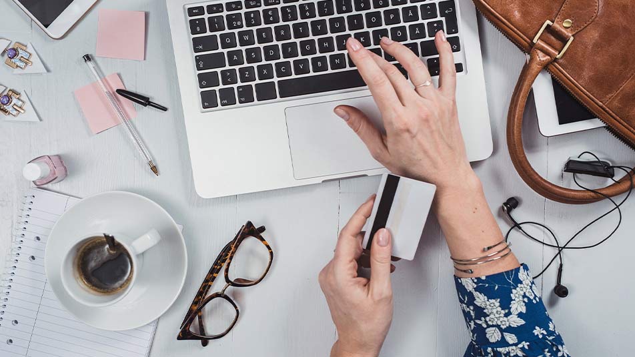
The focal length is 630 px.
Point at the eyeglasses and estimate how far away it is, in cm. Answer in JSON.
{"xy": [230, 281], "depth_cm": 66.3}
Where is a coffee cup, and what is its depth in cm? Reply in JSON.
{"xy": [104, 266], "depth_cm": 64.6}
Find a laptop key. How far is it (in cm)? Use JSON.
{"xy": [320, 83], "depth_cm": 63.4}
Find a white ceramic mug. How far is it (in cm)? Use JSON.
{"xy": [95, 295], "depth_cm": 62.4}
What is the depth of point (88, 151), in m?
0.682
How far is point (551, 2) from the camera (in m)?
0.604
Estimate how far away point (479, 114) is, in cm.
64.9
